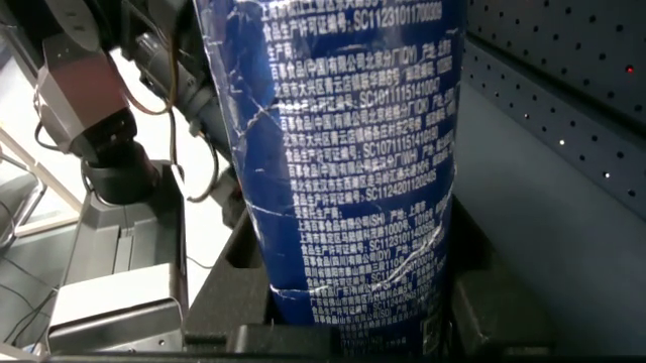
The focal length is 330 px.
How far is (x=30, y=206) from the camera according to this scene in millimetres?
1657

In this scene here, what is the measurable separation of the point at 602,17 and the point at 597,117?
84 mm

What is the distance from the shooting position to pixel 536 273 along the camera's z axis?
0.25 m

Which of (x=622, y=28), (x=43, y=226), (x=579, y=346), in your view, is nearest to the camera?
(x=579, y=346)

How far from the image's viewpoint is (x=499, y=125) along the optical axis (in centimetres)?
37.2

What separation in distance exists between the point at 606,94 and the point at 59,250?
188.3cm

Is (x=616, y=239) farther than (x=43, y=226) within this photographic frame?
No

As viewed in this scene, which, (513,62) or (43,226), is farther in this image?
(43,226)

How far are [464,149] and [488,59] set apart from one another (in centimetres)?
13.4

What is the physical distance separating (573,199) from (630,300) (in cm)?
9.2

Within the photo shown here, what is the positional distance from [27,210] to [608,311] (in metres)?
2.19

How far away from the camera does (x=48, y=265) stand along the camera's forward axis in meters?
1.41

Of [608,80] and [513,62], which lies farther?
[513,62]

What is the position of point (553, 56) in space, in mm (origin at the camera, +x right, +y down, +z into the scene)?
(231, -122, 330)

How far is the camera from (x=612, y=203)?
28.9 centimetres

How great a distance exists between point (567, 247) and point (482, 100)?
0.21 meters

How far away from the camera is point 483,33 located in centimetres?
40.4

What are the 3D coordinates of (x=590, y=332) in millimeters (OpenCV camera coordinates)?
(179, 102, 220)

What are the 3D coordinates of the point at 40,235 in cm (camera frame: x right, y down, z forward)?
(-131.3, 26.3, 153.8)

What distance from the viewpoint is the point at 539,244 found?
0.872 feet

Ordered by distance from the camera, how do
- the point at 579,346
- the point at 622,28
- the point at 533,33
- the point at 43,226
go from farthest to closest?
the point at 43,226
the point at 533,33
the point at 622,28
the point at 579,346

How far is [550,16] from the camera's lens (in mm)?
322

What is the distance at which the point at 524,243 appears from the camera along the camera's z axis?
0.27 m
